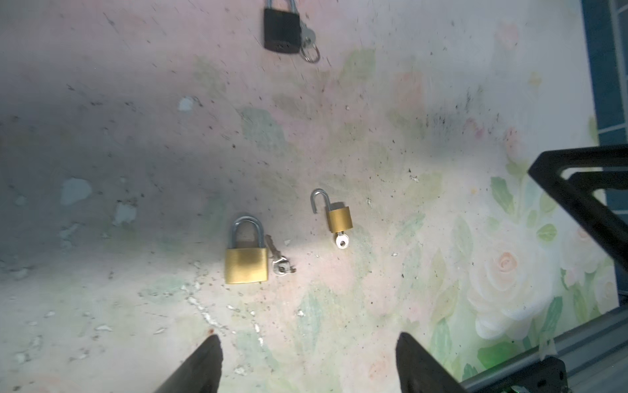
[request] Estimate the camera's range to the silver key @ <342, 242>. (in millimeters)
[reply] 215 millimeters.
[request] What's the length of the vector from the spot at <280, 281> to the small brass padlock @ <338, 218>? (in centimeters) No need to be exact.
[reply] 8 centimeters.
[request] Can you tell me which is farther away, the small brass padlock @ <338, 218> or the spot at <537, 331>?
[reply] The spot at <537, 331>.
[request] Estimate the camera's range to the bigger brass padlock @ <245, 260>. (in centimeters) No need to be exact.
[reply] 18 centimeters.
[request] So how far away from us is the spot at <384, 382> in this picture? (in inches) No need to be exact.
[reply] 8 inches.
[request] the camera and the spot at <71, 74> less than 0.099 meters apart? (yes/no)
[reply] No.
